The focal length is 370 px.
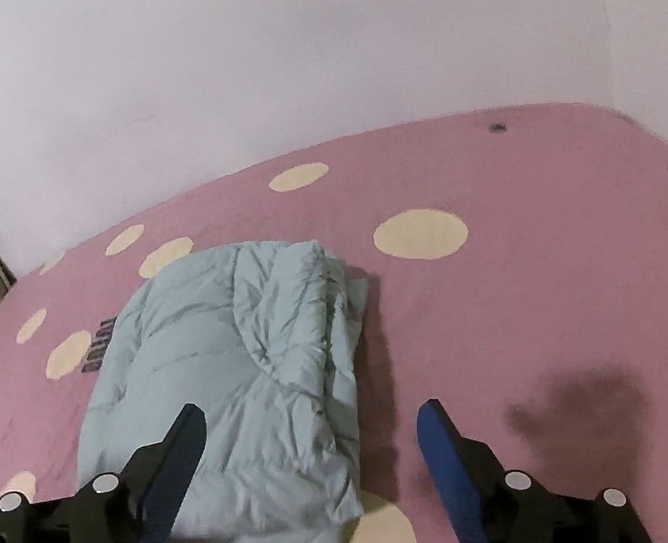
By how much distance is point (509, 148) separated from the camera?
53.4 cm

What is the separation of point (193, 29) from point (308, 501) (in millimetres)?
759

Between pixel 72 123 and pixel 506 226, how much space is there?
87.6 centimetres

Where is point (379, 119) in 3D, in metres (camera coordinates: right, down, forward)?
(0.094, -0.309, 0.695)

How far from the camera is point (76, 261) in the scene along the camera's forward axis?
72.9cm

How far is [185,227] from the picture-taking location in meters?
0.618

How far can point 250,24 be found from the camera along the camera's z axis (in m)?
0.566

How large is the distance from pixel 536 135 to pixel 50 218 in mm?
1144

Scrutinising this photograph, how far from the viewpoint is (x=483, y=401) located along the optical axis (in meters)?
0.242

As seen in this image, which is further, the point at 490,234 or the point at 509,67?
the point at 509,67

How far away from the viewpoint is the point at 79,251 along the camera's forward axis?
2.545 ft

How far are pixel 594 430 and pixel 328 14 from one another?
0.725 m

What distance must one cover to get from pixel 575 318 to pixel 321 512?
0.855 ft

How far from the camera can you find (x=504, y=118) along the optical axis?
640mm

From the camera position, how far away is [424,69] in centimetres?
63.4

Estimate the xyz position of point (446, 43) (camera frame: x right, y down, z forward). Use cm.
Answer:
(22.8, -45.8, 59.9)

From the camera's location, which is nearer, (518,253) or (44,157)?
(518,253)

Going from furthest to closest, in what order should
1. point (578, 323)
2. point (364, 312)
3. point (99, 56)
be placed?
point (99, 56)
point (364, 312)
point (578, 323)

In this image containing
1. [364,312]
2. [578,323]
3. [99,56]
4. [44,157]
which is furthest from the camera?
[44,157]

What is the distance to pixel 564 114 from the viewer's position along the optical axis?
61.8 centimetres

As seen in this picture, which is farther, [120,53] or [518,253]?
[120,53]

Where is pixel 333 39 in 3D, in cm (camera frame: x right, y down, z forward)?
(0.6, -44.4, 59.6)

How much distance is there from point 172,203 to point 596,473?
83.1cm
